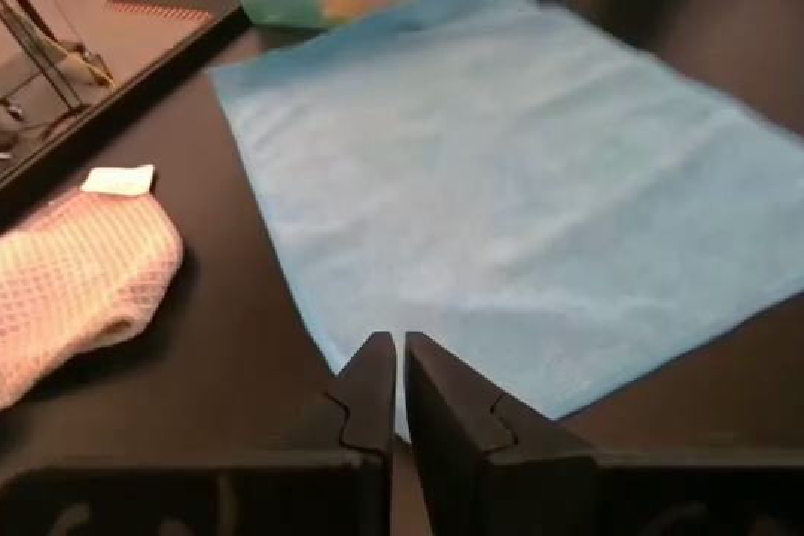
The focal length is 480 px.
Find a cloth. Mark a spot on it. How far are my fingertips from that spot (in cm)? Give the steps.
Where the fingertips would meet: at (400, 356), depth ~ 11.0 cm
Cloth: at (535, 203), depth ~ 28.6 cm
Ahead = object depth - fingertip depth = 28.6 - 11.0 = 17.6 cm
Right of the fingertips ~ 9.7 cm
Down from the fingertips ~ -6.0 cm
Straight-line distance = sqrt(ahead**2 + right**2 + down**2) = sqrt(17.6**2 + 9.7**2 + (-6.0)**2) = 21.0 cm
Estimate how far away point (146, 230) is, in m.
0.337
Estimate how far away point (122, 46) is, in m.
2.970
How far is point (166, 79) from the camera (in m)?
0.490
